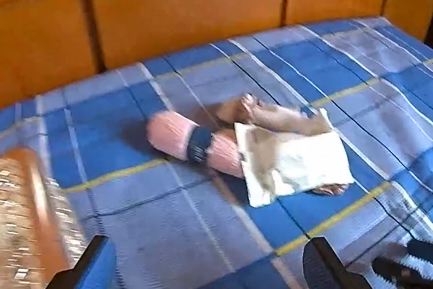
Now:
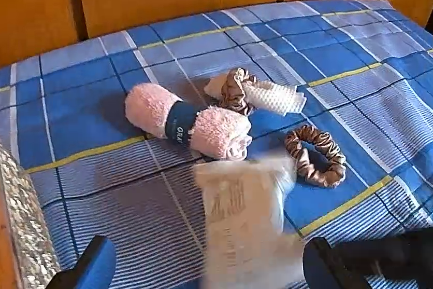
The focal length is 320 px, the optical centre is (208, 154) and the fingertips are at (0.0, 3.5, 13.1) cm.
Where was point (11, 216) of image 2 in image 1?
[59, 225]
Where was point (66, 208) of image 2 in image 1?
[99, 222]
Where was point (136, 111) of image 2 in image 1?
[158, 136]
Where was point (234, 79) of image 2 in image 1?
[243, 103]
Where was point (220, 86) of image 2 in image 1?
[231, 110]
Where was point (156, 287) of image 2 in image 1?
[185, 286]
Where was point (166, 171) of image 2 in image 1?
[187, 188]
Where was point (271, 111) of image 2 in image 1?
[278, 131]
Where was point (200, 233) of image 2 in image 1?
[220, 240]
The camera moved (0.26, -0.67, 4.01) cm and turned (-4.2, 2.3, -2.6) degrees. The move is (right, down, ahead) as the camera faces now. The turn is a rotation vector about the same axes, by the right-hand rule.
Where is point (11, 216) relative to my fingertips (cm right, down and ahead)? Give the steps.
Match in image 1: (59, 225)
Lens distortion: too large to triangulate
Depth by eye ≈ 15.3 cm
Right of the camera ≈ -11.1 cm
Down from the camera ≈ 3.5 cm
From the fingertips = (right, down, depth) − fingertips = (-11.1, 3.5, 15.3) − (0.0, 3.5, 13.1) = (-11.1, 0.0, 2.2) cm
Between the fingers? no
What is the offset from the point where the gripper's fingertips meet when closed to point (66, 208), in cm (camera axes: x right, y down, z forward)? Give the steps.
Match in image 1: (99, 222)
Lens distortion: too large to triangulate
Depth by eye ≈ 25.1 cm
Right of the camera ≈ -12.2 cm
Down from the camera ≈ 4.6 cm
From the fingertips = (right, down, depth) − fingertips = (-12.2, 4.6, 25.1) − (0.0, 3.5, 13.1) = (-12.2, 1.1, 12.0) cm
Between the fingers? no
